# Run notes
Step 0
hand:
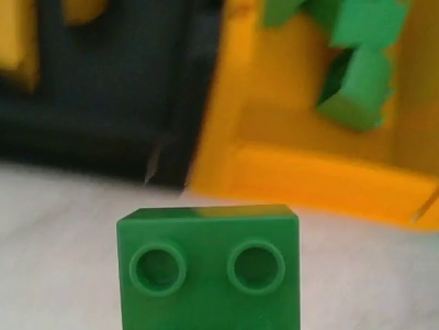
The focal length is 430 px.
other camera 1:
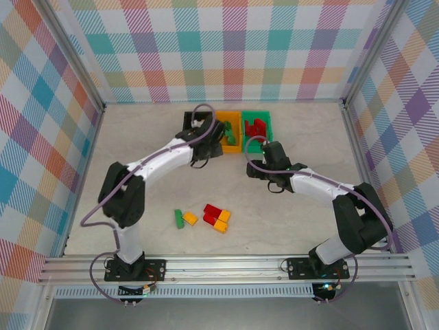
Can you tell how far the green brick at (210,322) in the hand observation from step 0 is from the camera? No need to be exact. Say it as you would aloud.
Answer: seven centimetres
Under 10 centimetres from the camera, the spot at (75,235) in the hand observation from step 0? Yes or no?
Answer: no
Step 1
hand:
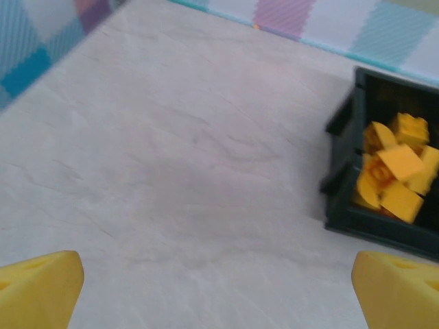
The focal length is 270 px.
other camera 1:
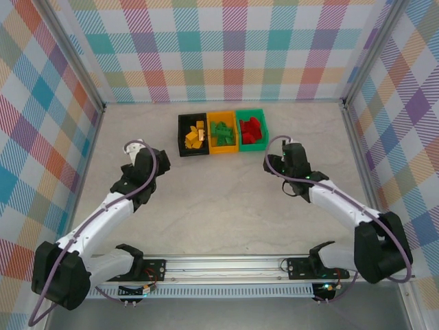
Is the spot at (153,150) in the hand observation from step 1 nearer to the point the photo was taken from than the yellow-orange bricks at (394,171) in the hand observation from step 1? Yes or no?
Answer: no
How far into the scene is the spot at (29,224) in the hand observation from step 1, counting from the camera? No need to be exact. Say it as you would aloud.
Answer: twenty-five centimetres
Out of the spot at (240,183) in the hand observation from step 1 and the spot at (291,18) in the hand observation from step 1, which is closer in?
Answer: the spot at (240,183) in the hand observation from step 1
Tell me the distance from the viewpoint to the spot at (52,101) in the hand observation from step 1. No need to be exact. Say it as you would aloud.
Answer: thirty-three centimetres
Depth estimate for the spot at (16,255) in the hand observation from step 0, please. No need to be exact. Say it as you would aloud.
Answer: nineteen centimetres
